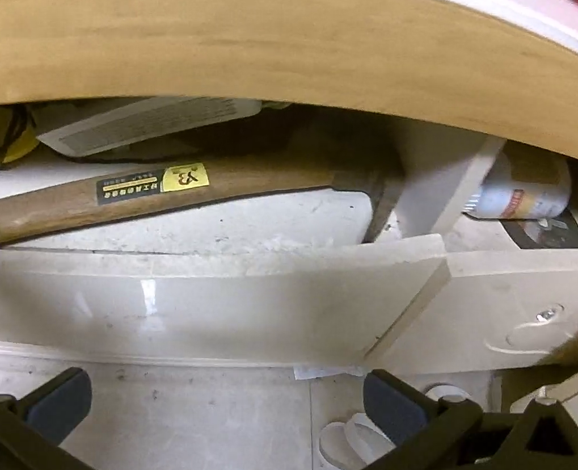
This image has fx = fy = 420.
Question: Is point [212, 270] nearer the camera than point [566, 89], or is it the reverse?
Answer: Point [566, 89]

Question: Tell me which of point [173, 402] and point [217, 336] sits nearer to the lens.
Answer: Point [217, 336]

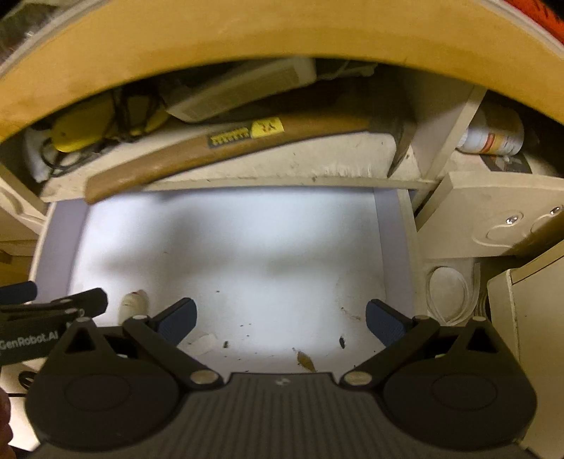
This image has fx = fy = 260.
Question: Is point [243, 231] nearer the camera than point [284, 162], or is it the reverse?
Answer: Point [284, 162]

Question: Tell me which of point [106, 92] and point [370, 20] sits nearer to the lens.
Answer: Point [370, 20]

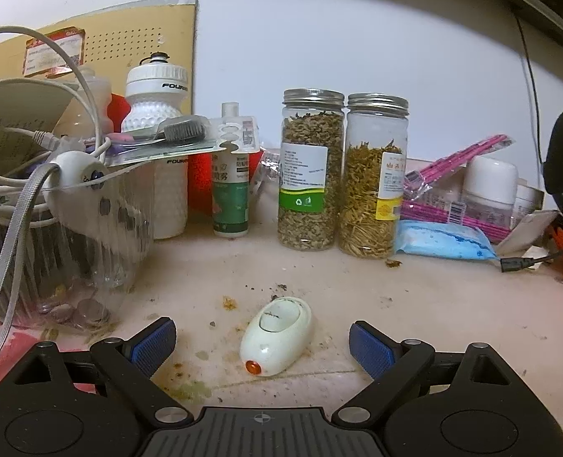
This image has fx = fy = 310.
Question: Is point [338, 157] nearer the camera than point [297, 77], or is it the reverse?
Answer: Point [338, 157]

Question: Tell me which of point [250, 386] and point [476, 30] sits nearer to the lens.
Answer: Point [250, 386]

